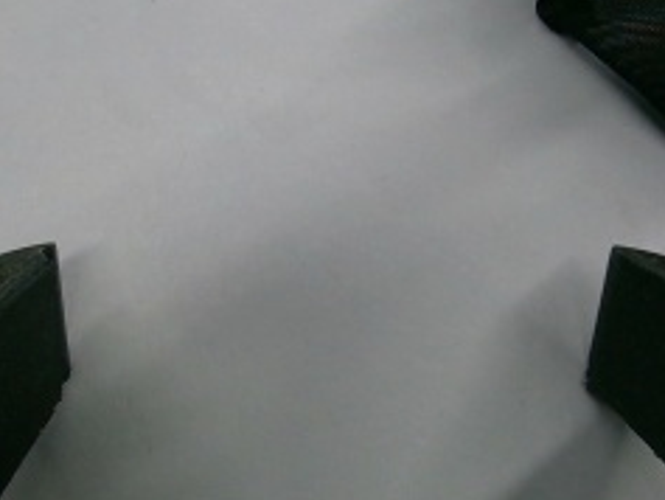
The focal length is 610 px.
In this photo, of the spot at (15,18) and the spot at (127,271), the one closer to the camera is the spot at (127,271).
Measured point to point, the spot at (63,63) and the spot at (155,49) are 2.0cm apart.
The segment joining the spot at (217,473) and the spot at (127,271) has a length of 3.9cm.
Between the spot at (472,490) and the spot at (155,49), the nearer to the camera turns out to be the spot at (472,490).
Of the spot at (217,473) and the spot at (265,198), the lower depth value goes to the spot at (217,473).
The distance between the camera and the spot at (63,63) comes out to 12.7cm.
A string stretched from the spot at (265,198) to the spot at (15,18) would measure 7.5cm.
